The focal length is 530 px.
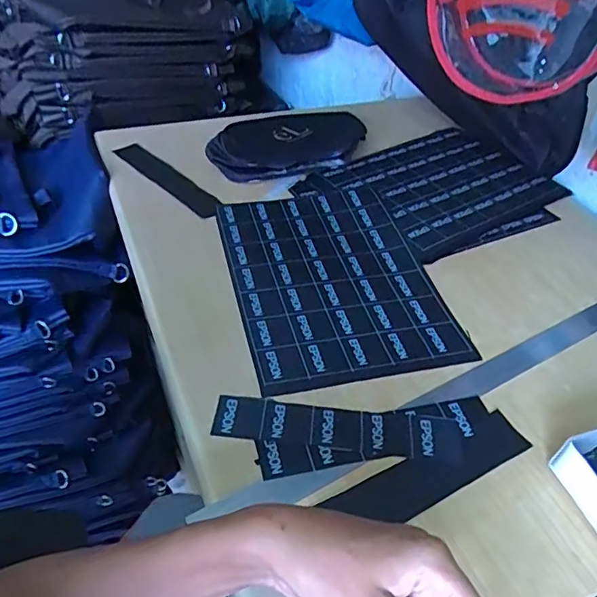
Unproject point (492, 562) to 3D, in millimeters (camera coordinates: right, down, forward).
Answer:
(131, 177, 358)

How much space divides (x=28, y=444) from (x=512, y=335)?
0.685 metres

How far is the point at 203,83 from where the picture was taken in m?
1.032

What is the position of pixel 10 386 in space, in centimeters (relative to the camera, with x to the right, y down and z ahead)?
(-39.5, 12.0, 73.0)

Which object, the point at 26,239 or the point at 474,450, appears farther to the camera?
the point at 26,239

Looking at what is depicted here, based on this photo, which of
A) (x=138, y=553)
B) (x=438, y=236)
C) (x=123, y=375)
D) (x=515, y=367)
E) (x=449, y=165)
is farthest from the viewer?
(x=123, y=375)

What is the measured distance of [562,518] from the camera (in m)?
0.387

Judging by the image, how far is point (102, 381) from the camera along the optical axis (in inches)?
32.35

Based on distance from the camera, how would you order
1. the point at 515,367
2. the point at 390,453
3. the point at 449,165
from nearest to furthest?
the point at 390,453
the point at 515,367
the point at 449,165

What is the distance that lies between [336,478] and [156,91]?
2.747 ft

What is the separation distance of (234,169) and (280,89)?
837 mm

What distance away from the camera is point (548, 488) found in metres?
0.404

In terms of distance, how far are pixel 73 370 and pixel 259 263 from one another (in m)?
0.373

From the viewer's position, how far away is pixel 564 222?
26.86 inches

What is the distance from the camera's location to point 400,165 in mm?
752

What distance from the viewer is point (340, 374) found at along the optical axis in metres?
0.473

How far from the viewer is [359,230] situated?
2.078 feet

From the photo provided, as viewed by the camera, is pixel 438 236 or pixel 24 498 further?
pixel 24 498

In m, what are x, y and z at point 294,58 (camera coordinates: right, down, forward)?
(-0.009, -0.591, 1.309)

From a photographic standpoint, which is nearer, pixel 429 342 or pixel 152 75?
pixel 429 342

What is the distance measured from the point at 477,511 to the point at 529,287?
0.934 feet

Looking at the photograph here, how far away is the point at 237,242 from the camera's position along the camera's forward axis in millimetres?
608

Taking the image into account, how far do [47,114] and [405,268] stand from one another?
760 millimetres
